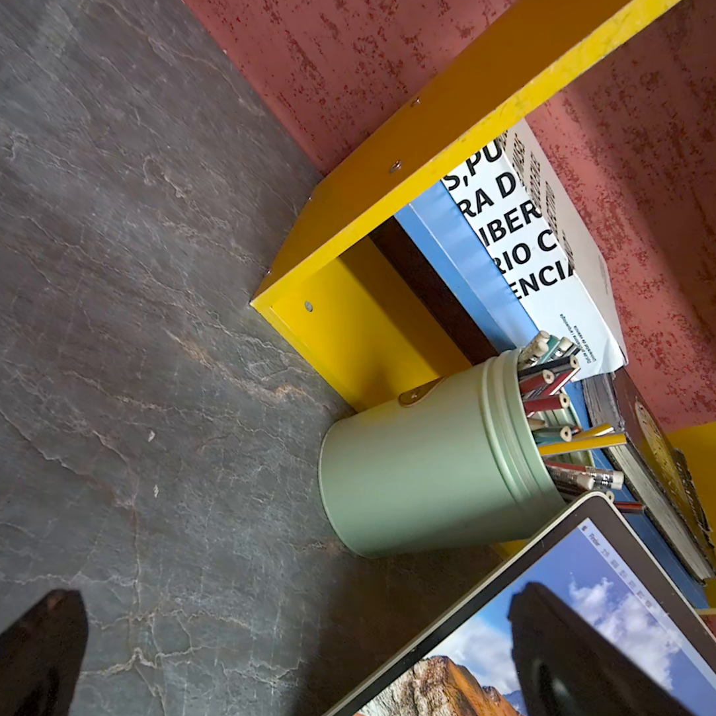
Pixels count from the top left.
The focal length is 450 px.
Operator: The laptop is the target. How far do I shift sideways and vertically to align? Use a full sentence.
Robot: The lateral and vertical move bringing the gripper in line with the laptop is 73 mm to the right and 160 mm down.
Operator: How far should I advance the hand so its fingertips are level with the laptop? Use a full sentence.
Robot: In the gripper's forward direction, the gap from the tips to the laptop measures 65 mm.
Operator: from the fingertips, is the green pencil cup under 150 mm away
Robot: no
